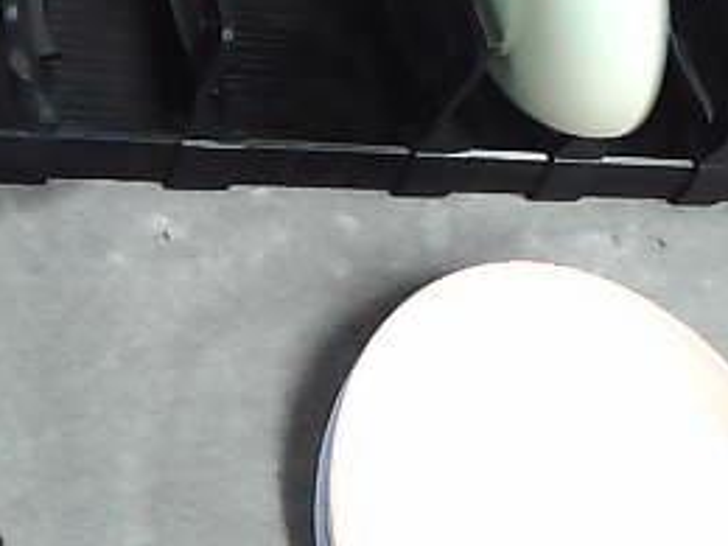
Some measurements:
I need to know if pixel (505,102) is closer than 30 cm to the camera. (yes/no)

No

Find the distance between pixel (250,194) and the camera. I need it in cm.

44.8 cm

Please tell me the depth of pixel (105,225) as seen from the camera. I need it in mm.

414 mm

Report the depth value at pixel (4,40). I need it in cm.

34.6 cm

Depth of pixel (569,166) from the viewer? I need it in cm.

49.2 cm

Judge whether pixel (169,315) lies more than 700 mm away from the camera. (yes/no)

No

